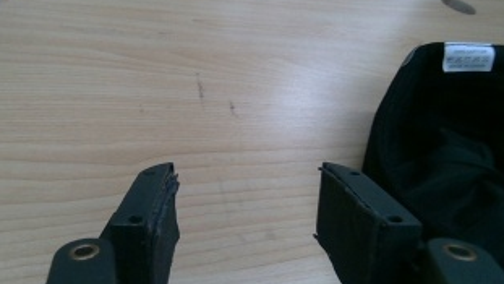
(1) Estimate the physical length of the white label at x=469, y=57 from the picture. I need it in centimeters. Tell me briefly.
Solution: It comes to about 3.1 centimeters.
(2) will need to grip the white label at x=469, y=57, how wide is it
I need it in centimeters. Tell me briefly.
Solution: That'd be about 1.7 centimeters.
(3) Please tell me the depth of the white label at x=469, y=57 as seen from the camera. I need it in centimeters. Tell me briefly.
Solution: It's about 23.0 centimeters away.
